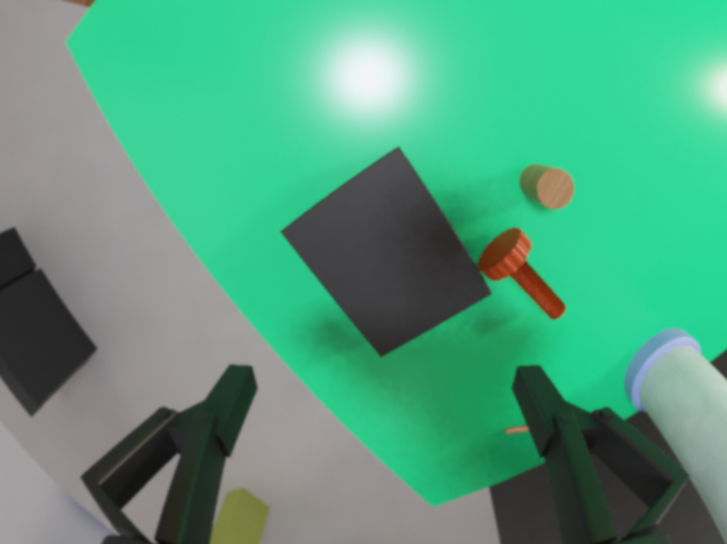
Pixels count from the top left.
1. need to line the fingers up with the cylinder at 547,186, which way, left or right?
Right
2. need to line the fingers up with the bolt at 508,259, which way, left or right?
Right
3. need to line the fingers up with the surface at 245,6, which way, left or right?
Left
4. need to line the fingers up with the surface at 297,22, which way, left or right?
Left
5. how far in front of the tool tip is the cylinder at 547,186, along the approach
10.3 cm
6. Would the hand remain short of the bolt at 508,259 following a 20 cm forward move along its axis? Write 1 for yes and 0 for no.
0
